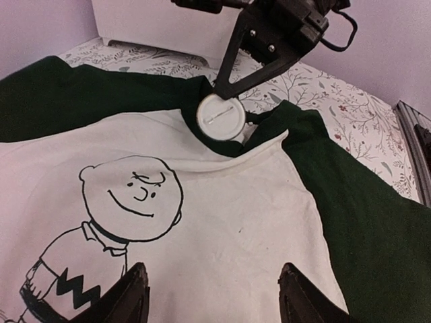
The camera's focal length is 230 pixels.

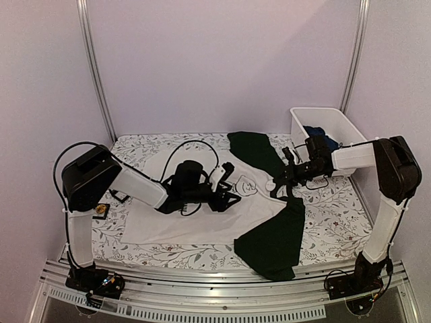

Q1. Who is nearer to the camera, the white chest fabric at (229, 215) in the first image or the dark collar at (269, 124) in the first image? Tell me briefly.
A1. The closer one is the white chest fabric.

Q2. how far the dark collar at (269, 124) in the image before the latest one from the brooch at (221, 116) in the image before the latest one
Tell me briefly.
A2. roughly 73 mm

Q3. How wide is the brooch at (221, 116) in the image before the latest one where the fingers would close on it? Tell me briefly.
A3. That'd be about 43 mm.

